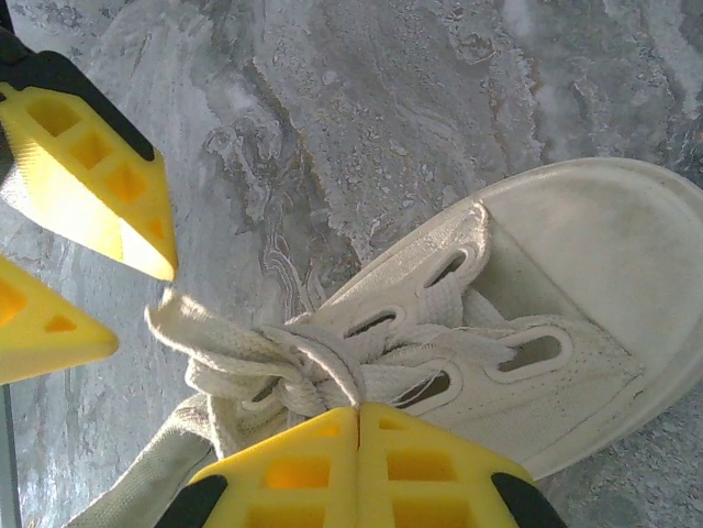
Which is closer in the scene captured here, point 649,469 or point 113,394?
point 649,469

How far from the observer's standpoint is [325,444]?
7.3 cm

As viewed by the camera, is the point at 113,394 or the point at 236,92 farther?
the point at 236,92

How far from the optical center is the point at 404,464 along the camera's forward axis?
0.236 ft

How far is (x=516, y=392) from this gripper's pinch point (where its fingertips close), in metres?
0.047

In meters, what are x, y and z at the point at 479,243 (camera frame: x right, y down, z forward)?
(0.040, -0.007, 0.137)

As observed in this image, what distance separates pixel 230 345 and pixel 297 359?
0.056 ft

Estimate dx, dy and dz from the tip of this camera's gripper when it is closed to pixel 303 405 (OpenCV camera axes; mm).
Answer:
(-14, 1, 17)

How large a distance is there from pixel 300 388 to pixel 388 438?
0.129ft

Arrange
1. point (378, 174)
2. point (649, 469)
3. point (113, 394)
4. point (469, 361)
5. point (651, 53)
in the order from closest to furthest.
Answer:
1. point (469, 361)
2. point (649, 469)
3. point (651, 53)
4. point (378, 174)
5. point (113, 394)

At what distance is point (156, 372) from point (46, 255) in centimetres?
21.8

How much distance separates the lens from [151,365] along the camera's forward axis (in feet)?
0.910

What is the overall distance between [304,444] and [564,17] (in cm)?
22.7

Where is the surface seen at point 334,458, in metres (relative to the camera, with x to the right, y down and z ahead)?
(-0.003, 0.031, 0.069)

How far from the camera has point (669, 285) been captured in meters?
0.110

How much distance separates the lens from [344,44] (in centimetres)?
27.7

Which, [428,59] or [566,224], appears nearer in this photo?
[566,224]

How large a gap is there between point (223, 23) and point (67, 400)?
325 millimetres

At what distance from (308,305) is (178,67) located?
0.920 feet

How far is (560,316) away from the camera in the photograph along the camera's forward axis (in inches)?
4.67

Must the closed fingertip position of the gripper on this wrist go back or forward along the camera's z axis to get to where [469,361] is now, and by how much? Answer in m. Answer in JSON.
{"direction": "forward", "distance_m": 0.024}

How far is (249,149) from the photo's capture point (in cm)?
29.3

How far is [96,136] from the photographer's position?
0.411 feet

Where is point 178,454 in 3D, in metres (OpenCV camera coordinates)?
(-0.057, 0.062, 0.138)

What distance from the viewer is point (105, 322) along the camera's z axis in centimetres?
31.7

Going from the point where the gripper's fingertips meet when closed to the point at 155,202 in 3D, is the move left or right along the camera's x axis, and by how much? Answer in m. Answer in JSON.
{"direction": "left", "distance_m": 0.062}

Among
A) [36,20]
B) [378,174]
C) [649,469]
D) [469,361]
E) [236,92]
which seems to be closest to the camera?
[469,361]
